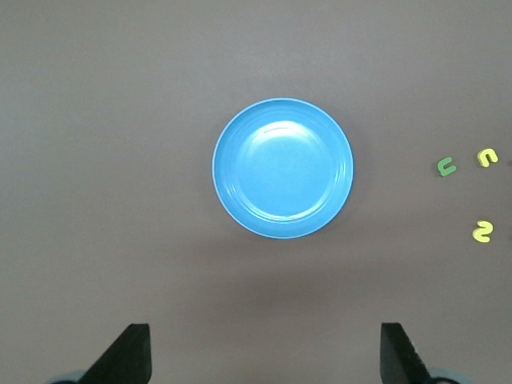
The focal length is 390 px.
Tell me the gap between the fingertips and the blue plate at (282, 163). Answer in mm. A rough figure will do. Write numbers in words.
Answer: Four hundred eleven millimetres.
